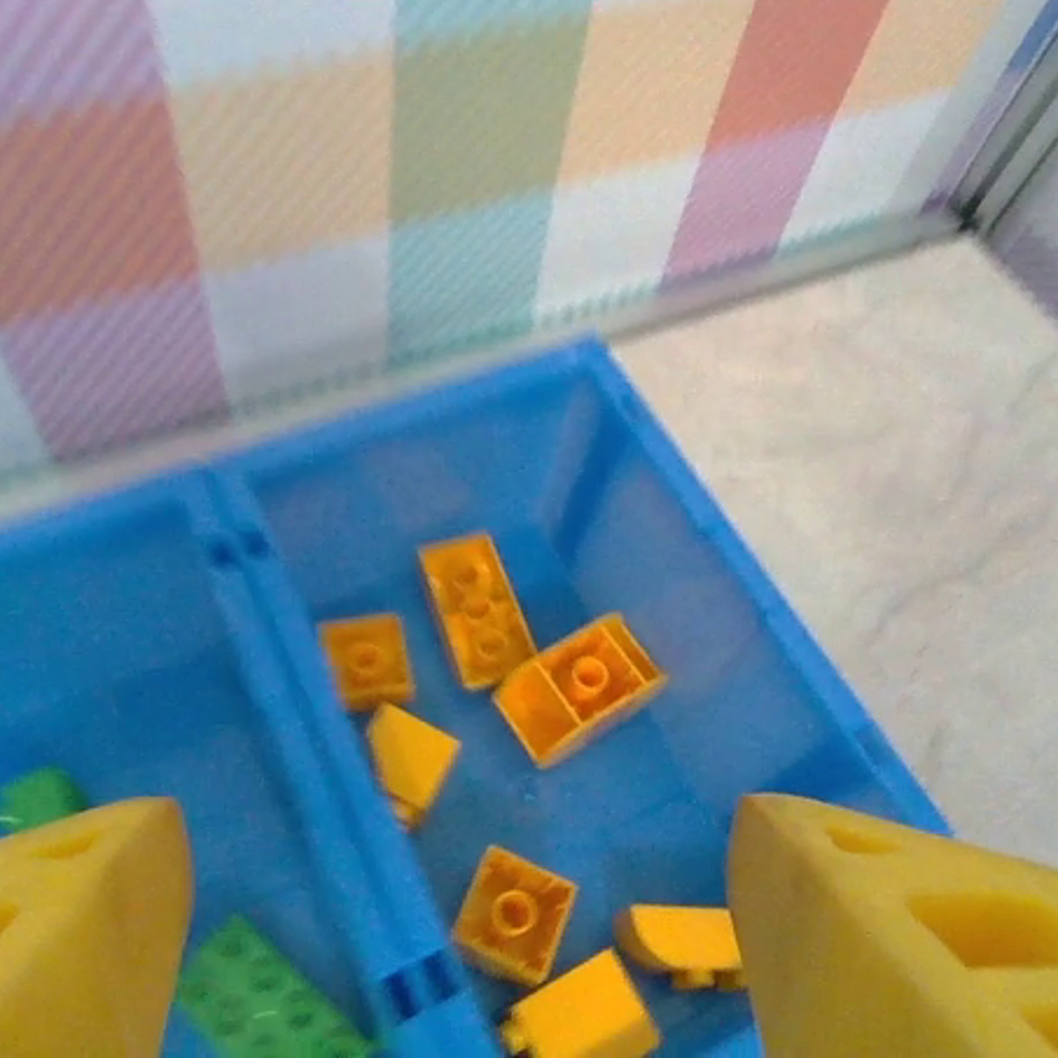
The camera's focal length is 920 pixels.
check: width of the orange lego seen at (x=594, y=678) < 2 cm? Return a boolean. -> false
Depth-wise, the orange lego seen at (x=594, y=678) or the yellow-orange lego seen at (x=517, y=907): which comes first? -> the yellow-orange lego
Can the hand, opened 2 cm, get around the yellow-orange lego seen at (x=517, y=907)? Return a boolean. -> false
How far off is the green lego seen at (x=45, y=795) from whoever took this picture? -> 31.3 cm
